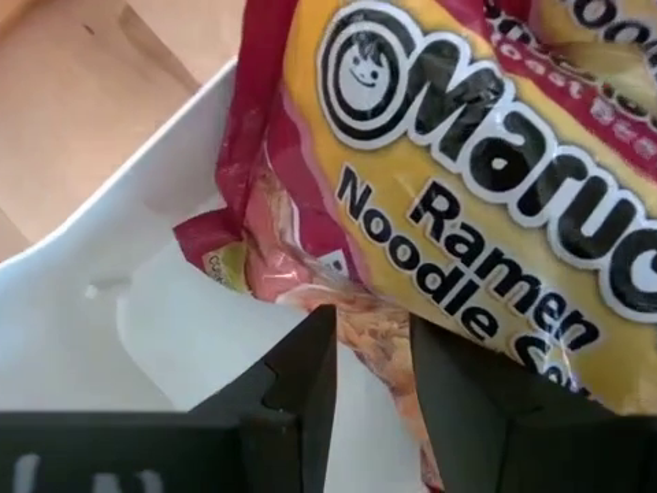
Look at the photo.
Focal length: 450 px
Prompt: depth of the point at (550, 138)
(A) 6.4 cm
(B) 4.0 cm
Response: (A)

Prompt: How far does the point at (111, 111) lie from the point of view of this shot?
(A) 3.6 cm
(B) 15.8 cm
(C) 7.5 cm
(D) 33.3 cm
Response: (B)

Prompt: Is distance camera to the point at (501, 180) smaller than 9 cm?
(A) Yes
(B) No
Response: (A)

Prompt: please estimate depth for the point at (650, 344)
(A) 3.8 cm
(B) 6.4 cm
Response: (B)

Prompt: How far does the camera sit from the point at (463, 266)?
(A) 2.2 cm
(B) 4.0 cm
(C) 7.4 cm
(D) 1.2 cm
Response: (C)

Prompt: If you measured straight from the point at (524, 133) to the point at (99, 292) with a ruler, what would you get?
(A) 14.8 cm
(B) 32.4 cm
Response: (A)

